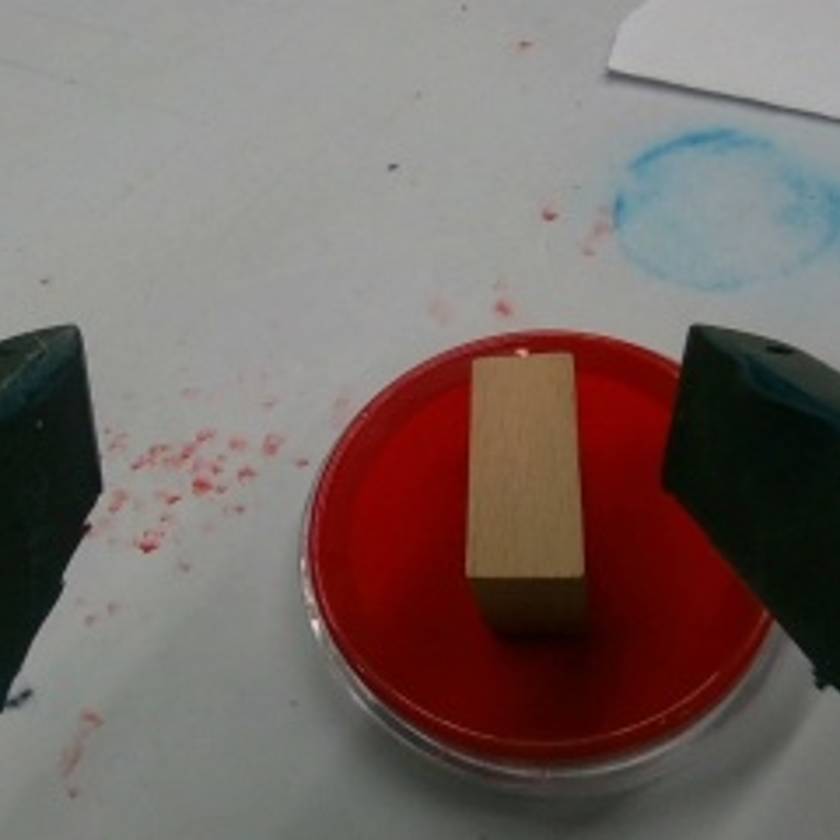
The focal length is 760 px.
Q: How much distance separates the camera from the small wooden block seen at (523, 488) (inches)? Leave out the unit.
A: 4
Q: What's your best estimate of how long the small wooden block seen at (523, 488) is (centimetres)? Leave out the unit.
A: 4
